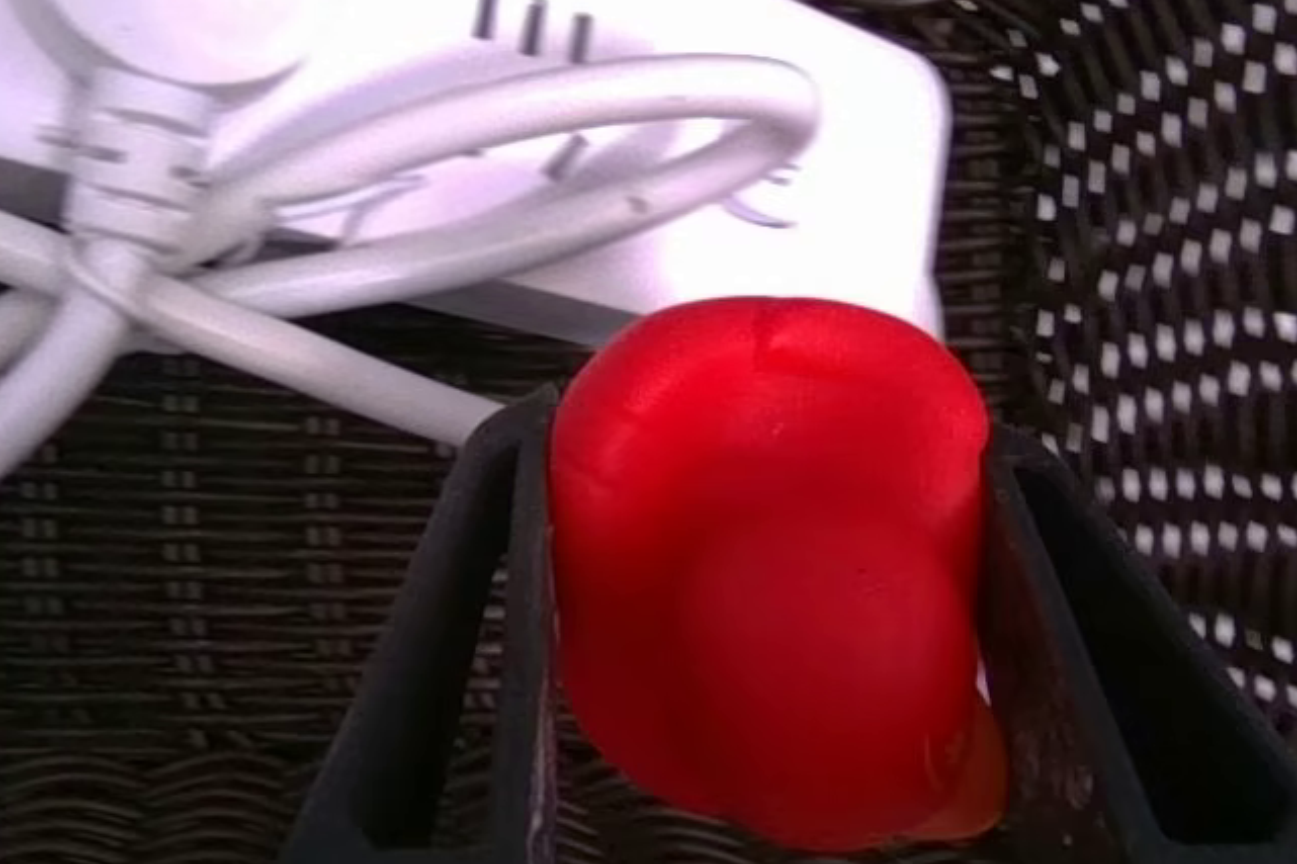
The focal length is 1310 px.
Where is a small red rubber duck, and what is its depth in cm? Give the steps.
Pixel: (775, 589)
Endpoints: (757, 299), (789, 846)
Size in the image = √((789 − 757)² + (846 − 299)²) = 548 px
Real size ≈ 5.2 cm
Depth = focal length × real size / size in the image = 1310 × 5.2 / 548 = 12.4 cm
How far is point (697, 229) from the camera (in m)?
0.174
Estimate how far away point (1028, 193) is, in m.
0.229
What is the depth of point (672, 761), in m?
0.125
